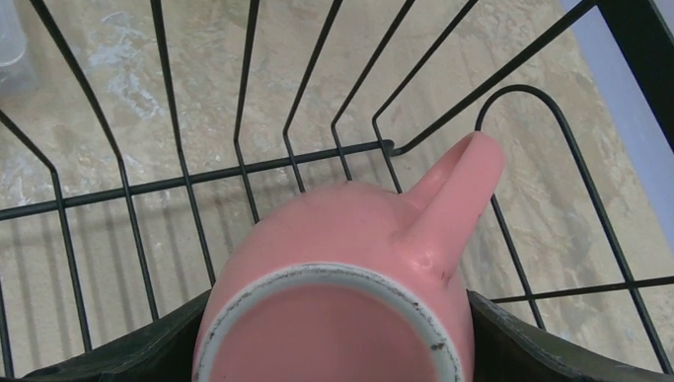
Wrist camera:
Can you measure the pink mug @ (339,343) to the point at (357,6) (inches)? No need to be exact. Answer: It's about 10in.
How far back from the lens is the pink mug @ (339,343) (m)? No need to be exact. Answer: It's 0.09m away.
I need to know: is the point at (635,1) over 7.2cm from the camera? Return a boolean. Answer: true
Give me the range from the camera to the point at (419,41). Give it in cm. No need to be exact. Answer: Roughly 30cm from the viewpoint.
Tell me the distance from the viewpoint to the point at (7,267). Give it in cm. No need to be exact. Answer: I'd say 19cm.
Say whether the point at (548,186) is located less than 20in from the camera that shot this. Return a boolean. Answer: true
